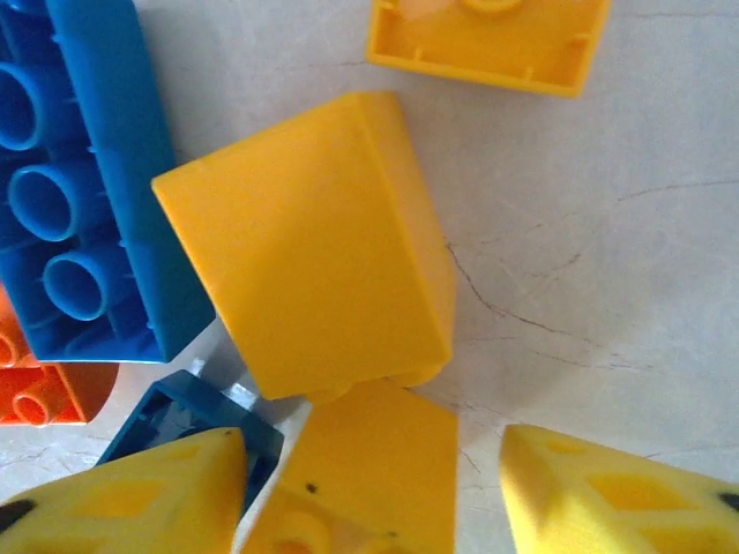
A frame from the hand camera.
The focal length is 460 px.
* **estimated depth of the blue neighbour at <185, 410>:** 10.7 centimetres
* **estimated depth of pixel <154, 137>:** 8.4 centimetres
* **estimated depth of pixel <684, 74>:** 7.1 centimetres
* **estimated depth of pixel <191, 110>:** 8.9 centimetres
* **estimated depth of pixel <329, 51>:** 8.0 centimetres
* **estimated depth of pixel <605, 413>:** 9.6 centimetres
